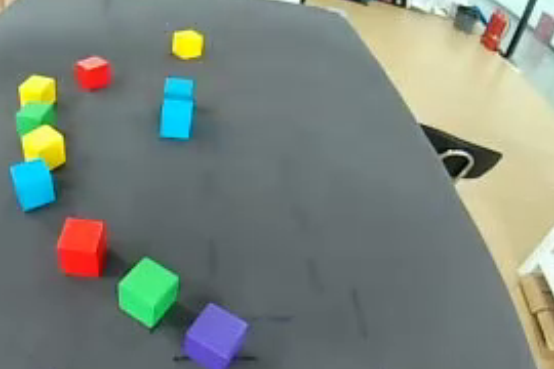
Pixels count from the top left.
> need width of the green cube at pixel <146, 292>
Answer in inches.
It measures about 1.4 inches.
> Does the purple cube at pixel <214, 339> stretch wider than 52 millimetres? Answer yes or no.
no
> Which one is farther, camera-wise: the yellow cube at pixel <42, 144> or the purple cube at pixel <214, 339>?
the yellow cube
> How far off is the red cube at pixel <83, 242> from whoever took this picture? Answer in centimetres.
Around 29.5 centimetres.
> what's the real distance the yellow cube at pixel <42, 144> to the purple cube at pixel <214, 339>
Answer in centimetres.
Close to 24.2 centimetres.
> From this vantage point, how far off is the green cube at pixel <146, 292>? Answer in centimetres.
The green cube at pixel <146, 292> sits about 27.7 centimetres away.
